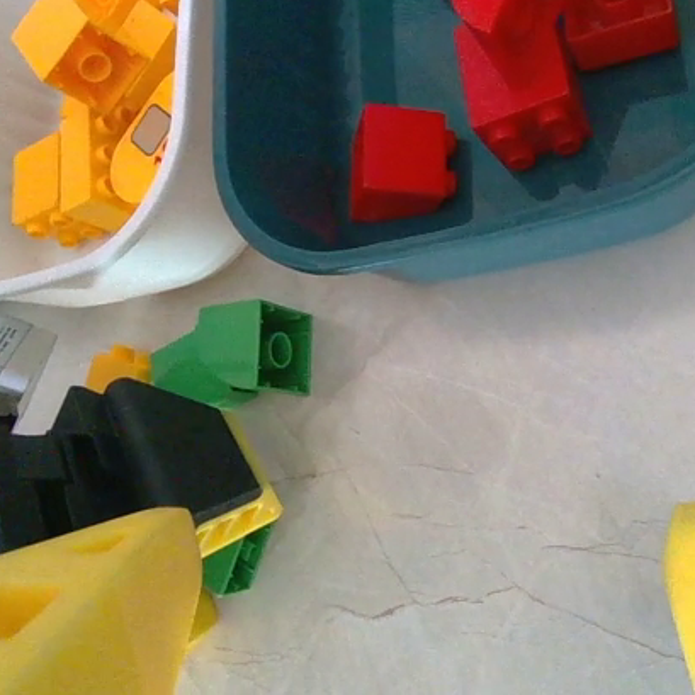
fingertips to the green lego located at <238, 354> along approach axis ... 0.130 meters
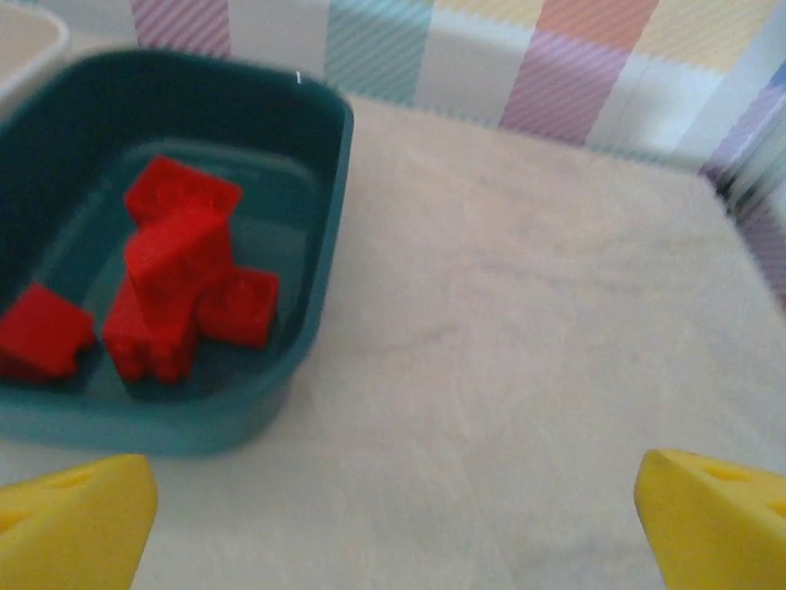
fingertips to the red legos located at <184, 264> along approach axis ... 0.120 meters
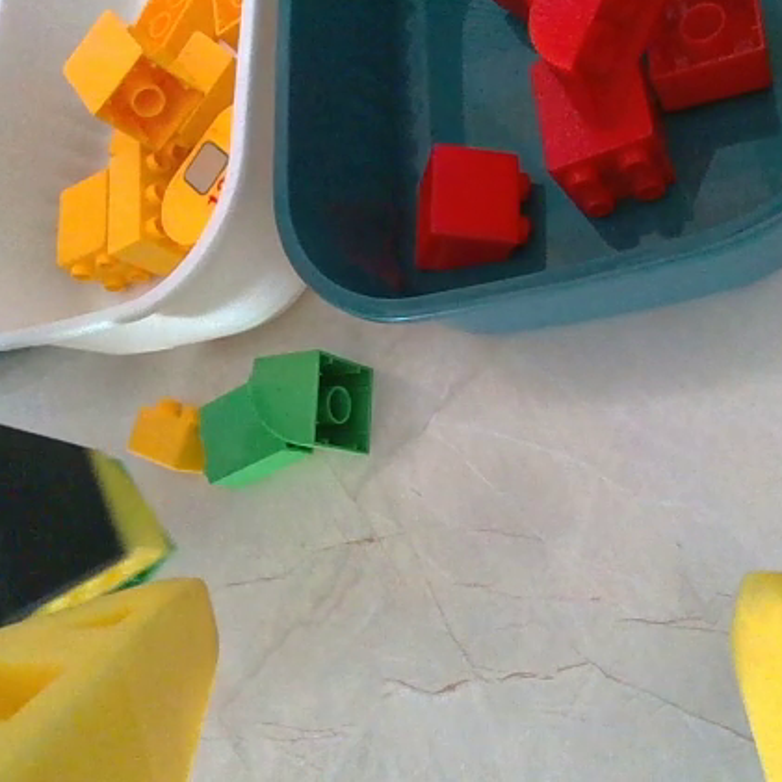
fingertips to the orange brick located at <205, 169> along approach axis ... 0.215 meters
